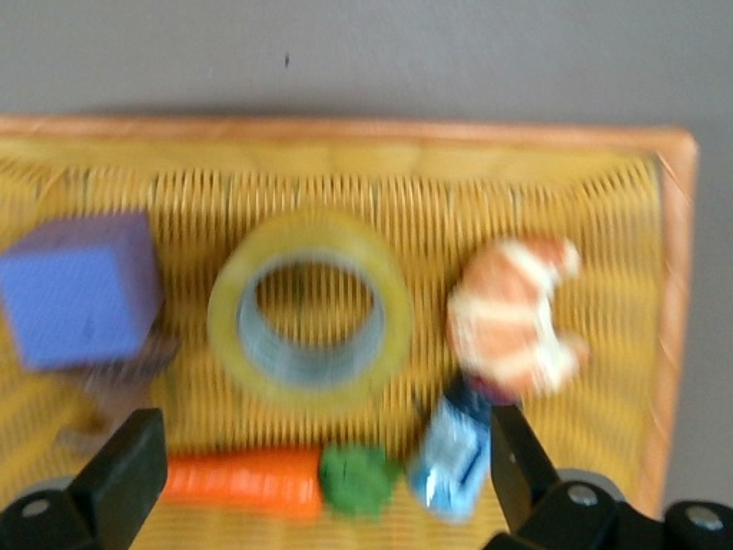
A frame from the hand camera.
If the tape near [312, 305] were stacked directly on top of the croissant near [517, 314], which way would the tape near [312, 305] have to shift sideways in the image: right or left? right
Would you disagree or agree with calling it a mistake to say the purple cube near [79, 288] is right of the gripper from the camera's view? agree
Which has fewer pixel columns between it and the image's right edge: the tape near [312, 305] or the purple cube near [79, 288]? the tape
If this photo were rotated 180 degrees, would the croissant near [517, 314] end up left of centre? yes
